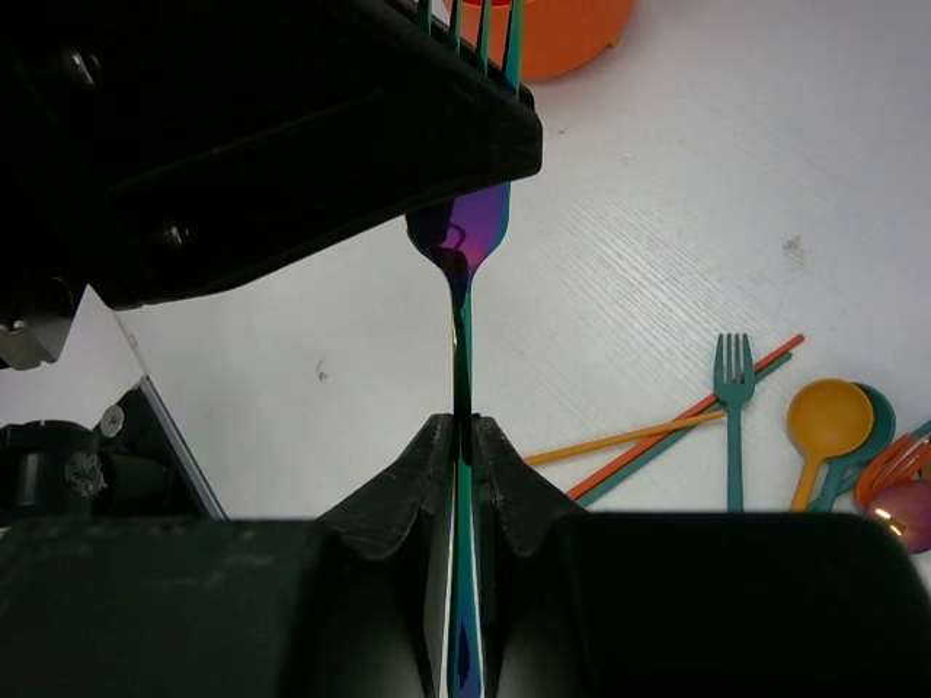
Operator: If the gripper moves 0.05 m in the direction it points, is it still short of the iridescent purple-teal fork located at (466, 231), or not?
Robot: No.
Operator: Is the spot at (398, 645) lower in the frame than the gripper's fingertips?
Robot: Yes.
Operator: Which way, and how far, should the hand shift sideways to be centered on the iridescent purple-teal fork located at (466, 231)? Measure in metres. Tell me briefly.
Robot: Estimate: 0.001 m to the right.
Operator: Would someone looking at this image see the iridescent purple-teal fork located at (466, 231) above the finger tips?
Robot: Yes.
